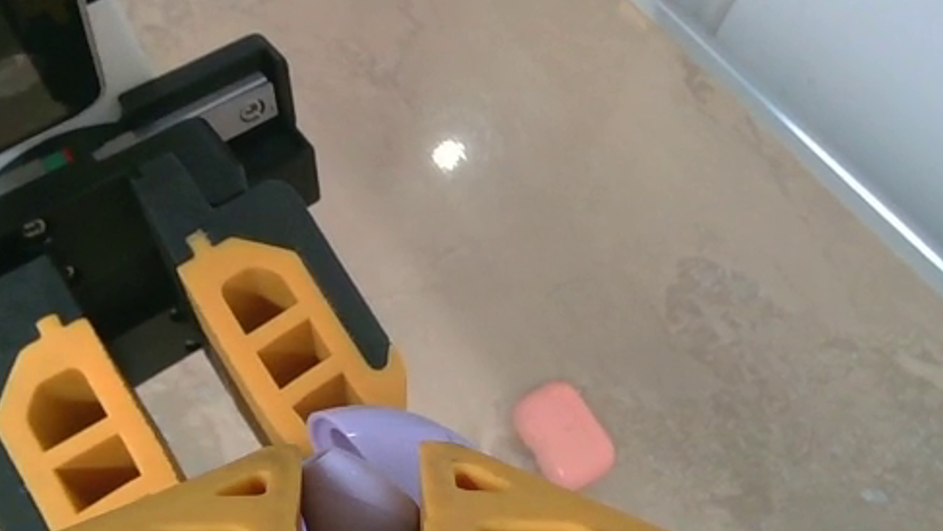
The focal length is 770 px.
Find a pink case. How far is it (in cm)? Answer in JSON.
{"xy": [562, 433], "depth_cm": 44.4}
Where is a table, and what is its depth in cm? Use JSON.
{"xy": [616, 192], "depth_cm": 57.0}
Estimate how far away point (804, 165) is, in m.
0.596
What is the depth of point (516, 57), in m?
0.644
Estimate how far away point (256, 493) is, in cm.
8.2
